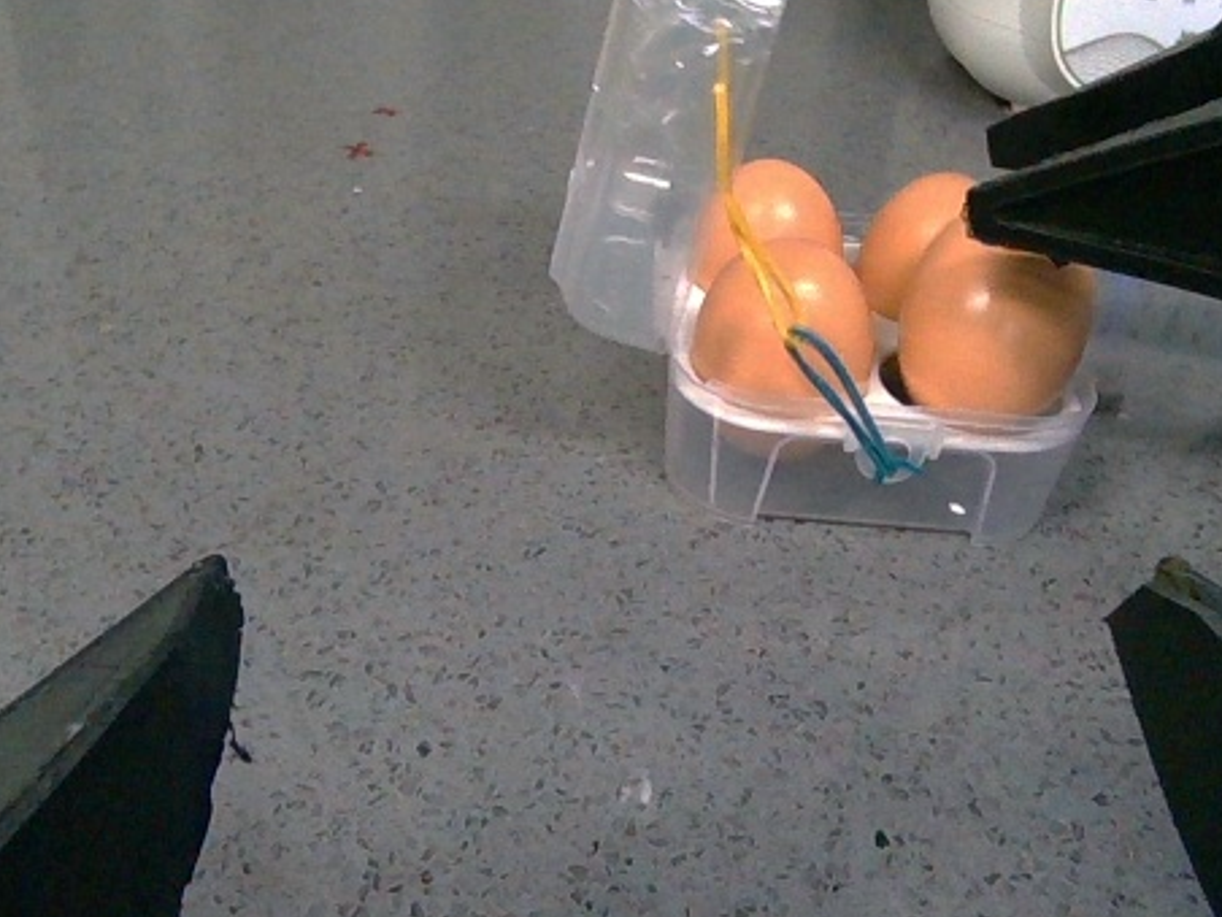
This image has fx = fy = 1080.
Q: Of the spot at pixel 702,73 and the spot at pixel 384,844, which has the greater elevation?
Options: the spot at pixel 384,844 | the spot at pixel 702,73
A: the spot at pixel 702,73
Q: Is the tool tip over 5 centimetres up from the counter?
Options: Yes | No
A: Yes
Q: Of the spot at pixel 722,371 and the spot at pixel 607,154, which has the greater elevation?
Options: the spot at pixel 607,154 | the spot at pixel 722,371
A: the spot at pixel 607,154
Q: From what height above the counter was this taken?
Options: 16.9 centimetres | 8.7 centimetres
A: 16.9 centimetres
